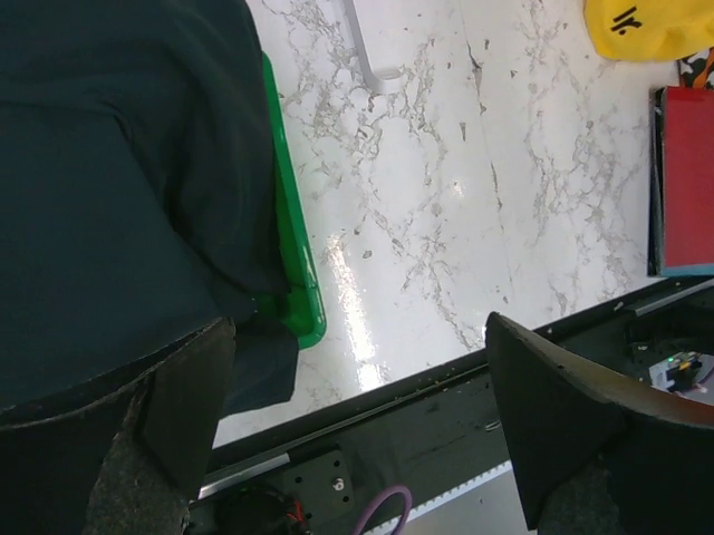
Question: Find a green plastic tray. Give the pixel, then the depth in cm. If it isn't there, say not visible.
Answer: x=292, y=256, 37.1 cm

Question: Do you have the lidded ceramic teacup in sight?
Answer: No.

